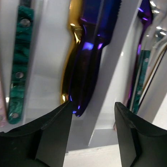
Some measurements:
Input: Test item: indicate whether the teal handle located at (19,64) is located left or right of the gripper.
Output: left
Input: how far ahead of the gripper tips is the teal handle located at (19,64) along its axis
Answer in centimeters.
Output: roughly 1.2 centimeters
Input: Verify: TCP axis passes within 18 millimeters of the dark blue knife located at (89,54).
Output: no
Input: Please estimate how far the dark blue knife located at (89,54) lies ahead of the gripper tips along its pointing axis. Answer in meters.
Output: roughly 0.045 meters
